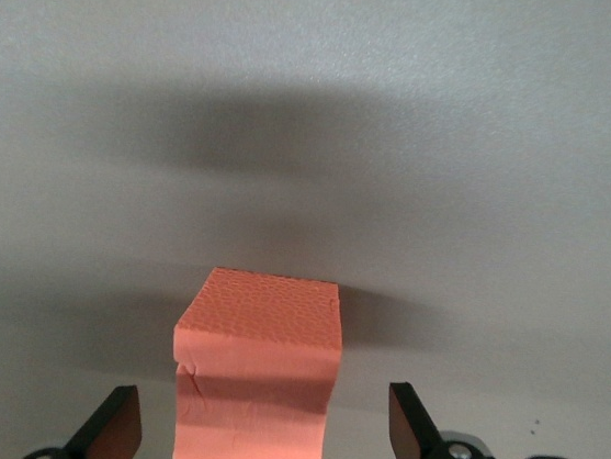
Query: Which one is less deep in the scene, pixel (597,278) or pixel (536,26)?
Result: The nearer to the camera, of pixel (597,278) and pixel (536,26), is pixel (536,26).
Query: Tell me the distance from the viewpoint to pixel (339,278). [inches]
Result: Measured from the camera, pixel (339,278) is 7.6 inches away.
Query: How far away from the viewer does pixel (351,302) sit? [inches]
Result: From the lens, pixel (351,302) is about 7.7 inches away.
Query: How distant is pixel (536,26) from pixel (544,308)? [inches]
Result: Straight-line distance, pixel (544,308) to pixel (536,26): 4.6 inches.
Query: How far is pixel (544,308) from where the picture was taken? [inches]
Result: The camera is separated from pixel (544,308) by 7.5 inches.
